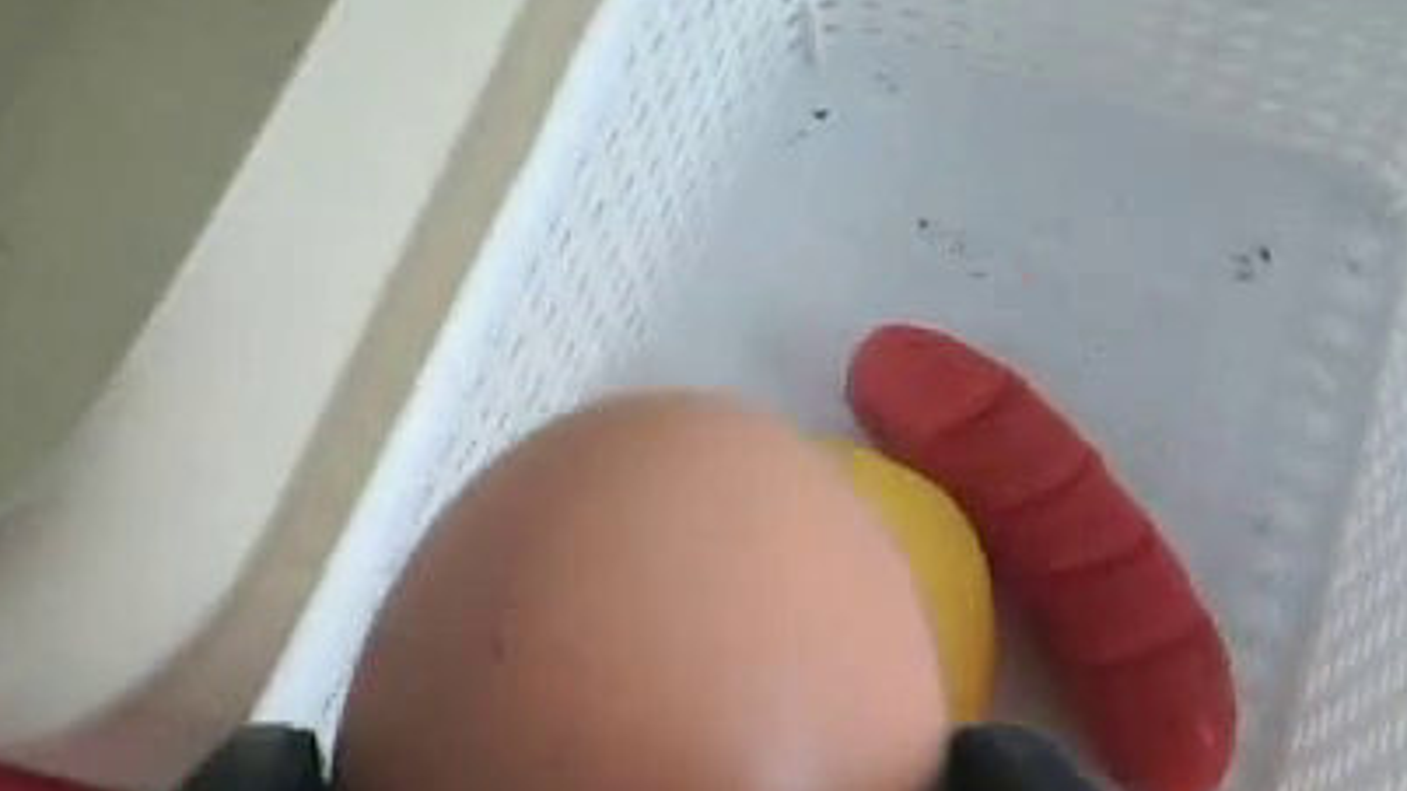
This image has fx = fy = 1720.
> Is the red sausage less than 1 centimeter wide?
no
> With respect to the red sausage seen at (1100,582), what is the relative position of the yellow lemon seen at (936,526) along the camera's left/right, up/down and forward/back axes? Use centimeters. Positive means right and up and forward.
[-2.8, 1.0, -0.8]
